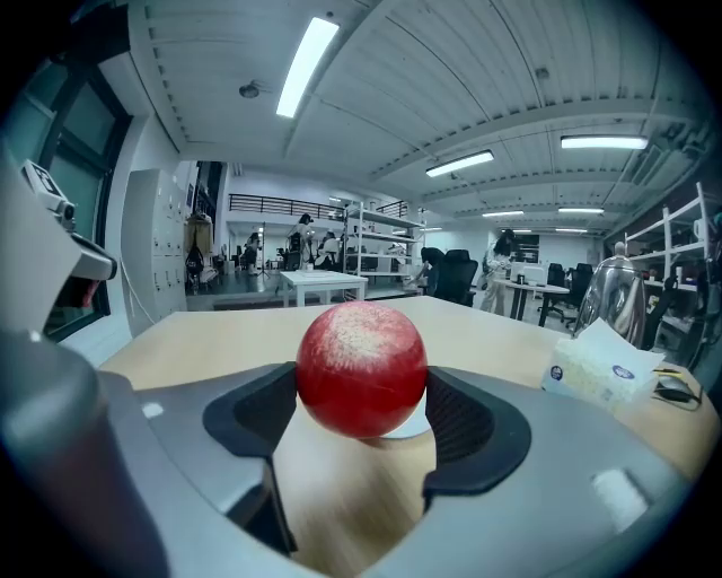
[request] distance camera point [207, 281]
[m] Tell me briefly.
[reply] I'd say 2.52 meters.
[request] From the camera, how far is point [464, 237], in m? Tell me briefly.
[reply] I'd estimate 4.77 meters.
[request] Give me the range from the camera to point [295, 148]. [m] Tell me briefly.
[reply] Looks like 2.44 meters.
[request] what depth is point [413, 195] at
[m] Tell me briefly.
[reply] Estimated at 4.28 meters.
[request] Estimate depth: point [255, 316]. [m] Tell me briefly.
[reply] Roughly 0.43 meters.
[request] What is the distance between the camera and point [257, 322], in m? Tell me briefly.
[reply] Point [257, 322] sits about 0.39 meters away.
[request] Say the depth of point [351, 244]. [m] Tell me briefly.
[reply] Its depth is about 3.84 meters.
